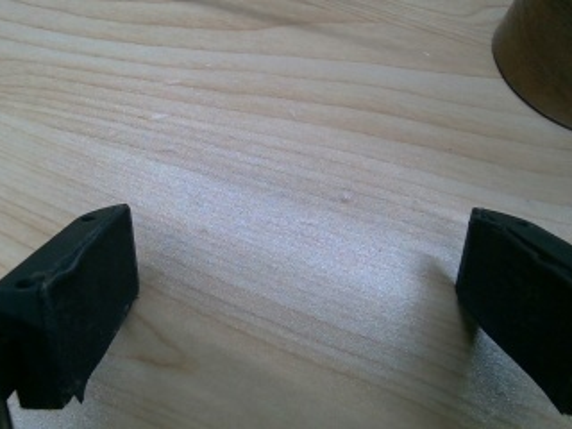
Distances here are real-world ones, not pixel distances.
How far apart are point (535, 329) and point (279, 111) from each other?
9.0 cm

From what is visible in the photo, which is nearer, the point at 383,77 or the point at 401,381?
the point at 401,381

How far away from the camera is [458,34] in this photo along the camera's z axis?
147 millimetres

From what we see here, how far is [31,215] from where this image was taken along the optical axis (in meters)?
0.11

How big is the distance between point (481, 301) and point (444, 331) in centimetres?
1.7

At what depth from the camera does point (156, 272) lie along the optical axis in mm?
100

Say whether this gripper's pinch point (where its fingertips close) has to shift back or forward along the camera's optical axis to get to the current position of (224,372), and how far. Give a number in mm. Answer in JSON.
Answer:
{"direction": "back", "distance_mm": 22}

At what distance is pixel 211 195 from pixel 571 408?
8.9 centimetres

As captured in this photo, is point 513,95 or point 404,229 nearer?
point 404,229

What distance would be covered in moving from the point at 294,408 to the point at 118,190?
7.5cm

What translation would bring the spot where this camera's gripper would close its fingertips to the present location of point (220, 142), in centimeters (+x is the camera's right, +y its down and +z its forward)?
(-2.3, -2.9, 0.7)

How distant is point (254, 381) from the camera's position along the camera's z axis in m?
0.09

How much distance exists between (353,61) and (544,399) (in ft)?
0.37

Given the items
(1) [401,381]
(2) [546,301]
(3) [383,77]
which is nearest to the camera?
(2) [546,301]

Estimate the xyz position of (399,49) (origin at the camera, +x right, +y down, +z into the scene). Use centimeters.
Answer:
(4.1, -6.0, 14.2)

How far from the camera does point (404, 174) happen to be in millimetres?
118

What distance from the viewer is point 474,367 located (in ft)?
0.31

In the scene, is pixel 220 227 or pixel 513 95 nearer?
pixel 220 227

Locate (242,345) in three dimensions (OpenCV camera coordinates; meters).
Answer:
(-0.011, 0.032, 0.093)

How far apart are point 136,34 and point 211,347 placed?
115 millimetres

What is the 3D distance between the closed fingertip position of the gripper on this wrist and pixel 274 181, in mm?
17

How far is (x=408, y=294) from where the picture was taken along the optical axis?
10.2cm

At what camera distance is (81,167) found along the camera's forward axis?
11.3cm

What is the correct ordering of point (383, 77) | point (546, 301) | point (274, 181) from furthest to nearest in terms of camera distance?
1. point (383, 77)
2. point (274, 181)
3. point (546, 301)

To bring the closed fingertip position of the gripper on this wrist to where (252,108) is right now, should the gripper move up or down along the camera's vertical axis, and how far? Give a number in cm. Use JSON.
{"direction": "up", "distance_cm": 4.1}

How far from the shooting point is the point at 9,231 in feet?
0.34

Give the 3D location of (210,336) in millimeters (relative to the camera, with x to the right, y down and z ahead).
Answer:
(-19, 30, 94)
